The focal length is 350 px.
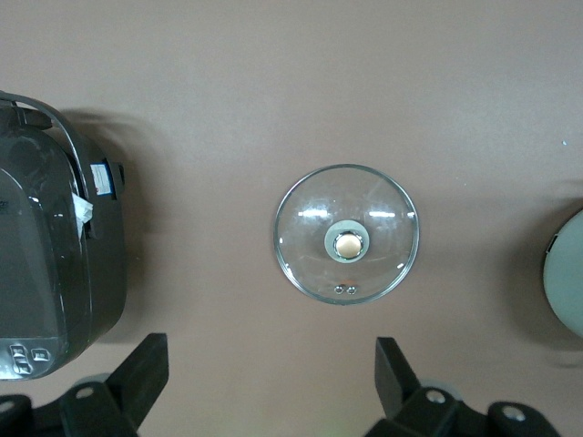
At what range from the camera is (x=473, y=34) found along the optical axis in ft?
1.737

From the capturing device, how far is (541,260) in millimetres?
578

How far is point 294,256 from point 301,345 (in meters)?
0.165

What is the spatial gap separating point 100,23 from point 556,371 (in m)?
0.958

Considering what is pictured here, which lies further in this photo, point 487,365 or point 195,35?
point 487,365

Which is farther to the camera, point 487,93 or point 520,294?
point 520,294

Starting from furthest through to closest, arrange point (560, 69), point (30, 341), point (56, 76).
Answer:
point (56, 76), point (560, 69), point (30, 341)

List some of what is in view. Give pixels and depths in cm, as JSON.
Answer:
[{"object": "lid", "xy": [346, 233], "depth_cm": 54.5}, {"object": "rice cooker", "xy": [51, 264], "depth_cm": 43.1}]

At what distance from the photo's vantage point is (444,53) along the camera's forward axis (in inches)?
21.11

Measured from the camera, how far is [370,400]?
0.637 meters

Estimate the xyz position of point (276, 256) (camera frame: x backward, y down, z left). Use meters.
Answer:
(-0.604, 0.058, 0.030)

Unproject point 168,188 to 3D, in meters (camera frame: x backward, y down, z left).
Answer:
(-0.599, -0.057, 0.215)

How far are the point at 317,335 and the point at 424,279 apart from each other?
0.209 meters

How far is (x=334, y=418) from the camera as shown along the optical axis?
648 mm

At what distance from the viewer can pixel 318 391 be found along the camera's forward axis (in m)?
0.642

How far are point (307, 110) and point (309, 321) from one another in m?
0.358

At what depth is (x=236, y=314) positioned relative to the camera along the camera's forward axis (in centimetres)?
62.8

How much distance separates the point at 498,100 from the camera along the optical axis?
1.779ft
